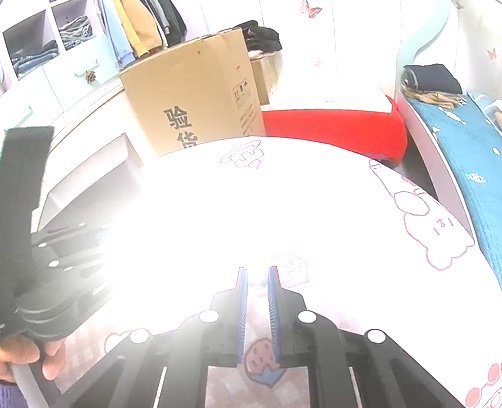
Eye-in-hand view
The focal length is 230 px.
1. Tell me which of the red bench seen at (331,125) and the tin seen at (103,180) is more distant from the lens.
red bench
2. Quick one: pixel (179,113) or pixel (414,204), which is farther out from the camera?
pixel (179,113)
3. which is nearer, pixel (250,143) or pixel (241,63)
pixel (250,143)
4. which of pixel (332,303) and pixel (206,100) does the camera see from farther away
pixel (206,100)
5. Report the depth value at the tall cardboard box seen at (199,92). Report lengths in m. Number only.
0.710
